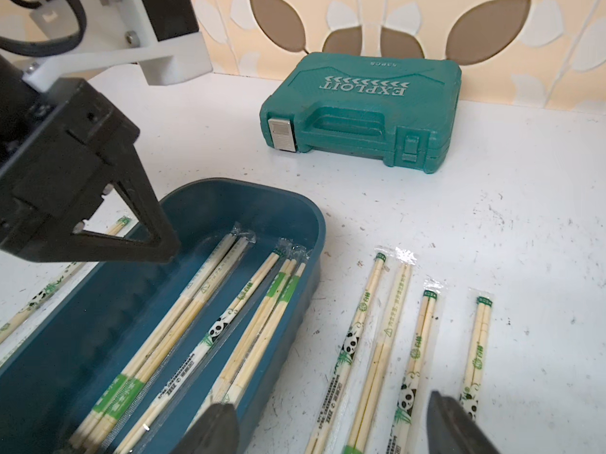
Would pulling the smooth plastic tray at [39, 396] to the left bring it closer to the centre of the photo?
no
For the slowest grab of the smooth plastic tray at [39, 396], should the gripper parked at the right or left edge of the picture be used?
right
